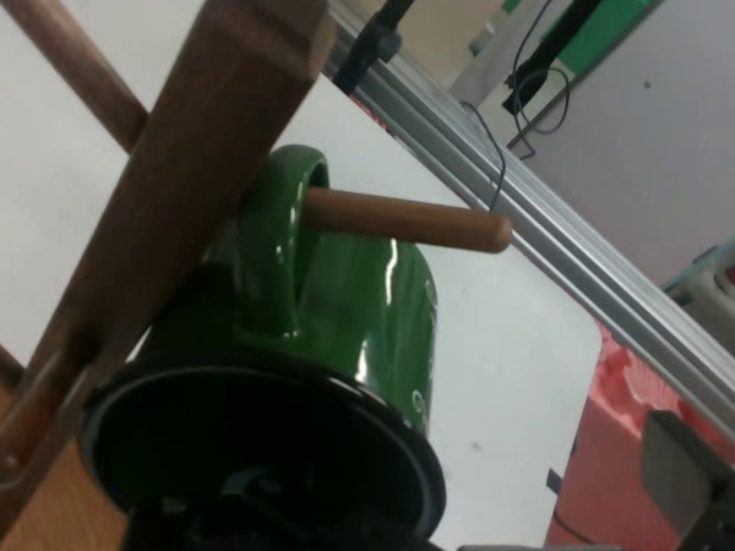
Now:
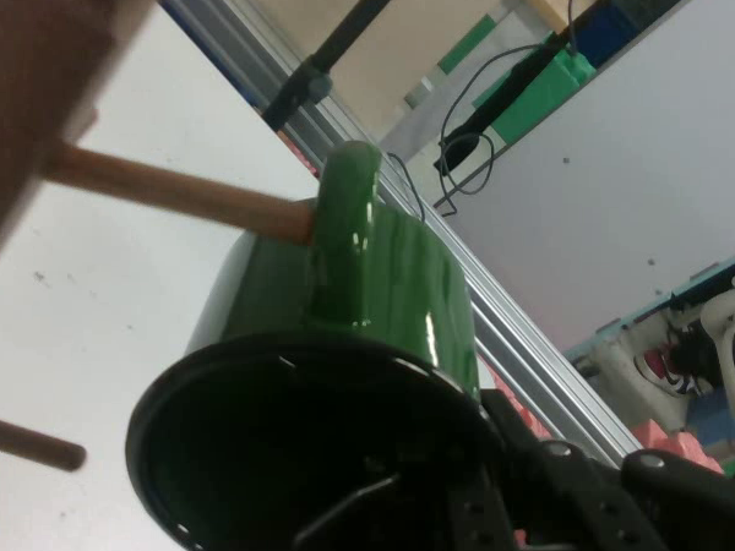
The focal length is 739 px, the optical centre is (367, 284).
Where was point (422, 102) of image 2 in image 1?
[485, 46]
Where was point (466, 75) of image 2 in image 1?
[532, 9]
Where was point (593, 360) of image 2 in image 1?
[683, 288]
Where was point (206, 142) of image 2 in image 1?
hidden
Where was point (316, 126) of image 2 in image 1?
[385, 84]
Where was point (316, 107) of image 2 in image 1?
[385, 65]
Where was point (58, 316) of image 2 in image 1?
hidden
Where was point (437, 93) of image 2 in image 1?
[502, 34]
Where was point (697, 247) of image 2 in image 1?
out of view
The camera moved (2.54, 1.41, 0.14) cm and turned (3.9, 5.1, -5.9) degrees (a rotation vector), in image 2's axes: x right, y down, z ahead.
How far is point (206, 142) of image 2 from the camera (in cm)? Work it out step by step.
Same point in image 1: hidden, so can't triangulate
Estimated depth ≈ 62.9 cm
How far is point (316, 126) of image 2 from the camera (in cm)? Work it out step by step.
Same point in image 1: (385, 84)
Lens distortion: small
Corrected for the turn = (385, 84) rotated by (-3.9, -5.1, 5.9) degrees = (337, 136)
Disparity in x = 337 - 316 = 21 px
Pixels from centre = 337 - 367 = -30 px
Depth = (focal length * move right - pixels from centre * move ahead) / disparity = (739 * 2.54 - (-30) * 0.14) / 21 = (1877.06 - (-4.2)) / 21 = 1881.26 / 21 = 89.6 cm
